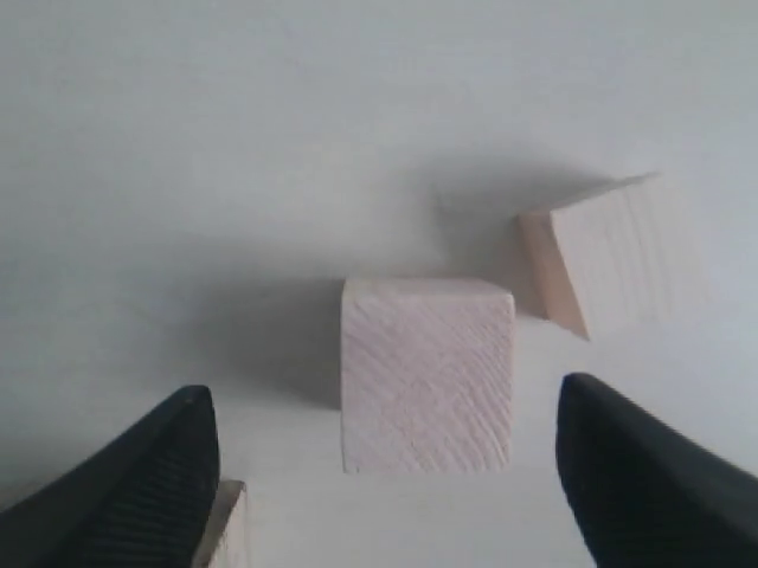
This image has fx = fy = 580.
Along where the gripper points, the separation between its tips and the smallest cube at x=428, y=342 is 4.3 cm.
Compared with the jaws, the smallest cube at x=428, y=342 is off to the right.
